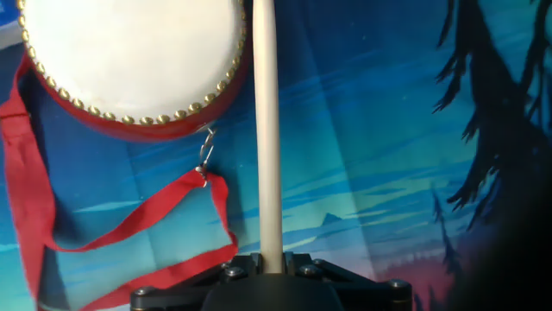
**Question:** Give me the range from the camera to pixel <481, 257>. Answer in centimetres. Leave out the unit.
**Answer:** 46.9

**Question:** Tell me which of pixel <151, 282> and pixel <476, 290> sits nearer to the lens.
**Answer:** pixel <151, 282>

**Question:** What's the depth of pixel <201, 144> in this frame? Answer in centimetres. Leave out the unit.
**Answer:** 40.2

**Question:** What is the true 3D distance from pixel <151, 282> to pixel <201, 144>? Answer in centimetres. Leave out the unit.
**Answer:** 14.2

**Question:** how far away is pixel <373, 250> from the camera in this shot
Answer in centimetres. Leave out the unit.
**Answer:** 43.7

